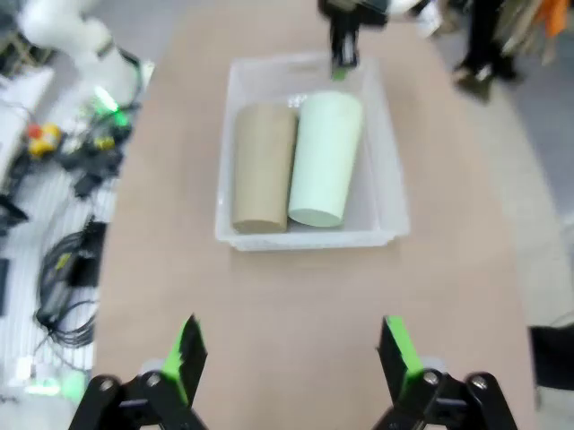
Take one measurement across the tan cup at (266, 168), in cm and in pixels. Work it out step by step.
Actual size: about 6.7 cm
Edge pixels: (234, 167), (291, 169)
Size in the image = sqrt((291 - 234)^2 + (169 - 167)^2) = 57 px
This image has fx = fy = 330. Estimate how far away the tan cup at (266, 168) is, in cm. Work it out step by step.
Depth = focal length * actual size / size in the image = 330 * 6.7 / 57 = 38.8 cm
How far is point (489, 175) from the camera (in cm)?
43.5
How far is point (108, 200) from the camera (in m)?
0.628
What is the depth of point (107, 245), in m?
0.429
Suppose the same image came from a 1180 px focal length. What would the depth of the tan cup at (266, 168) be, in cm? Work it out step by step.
Depth = focal length * actual size / size in the image = 1180 * 6.7 / 57 = 138.7 cm
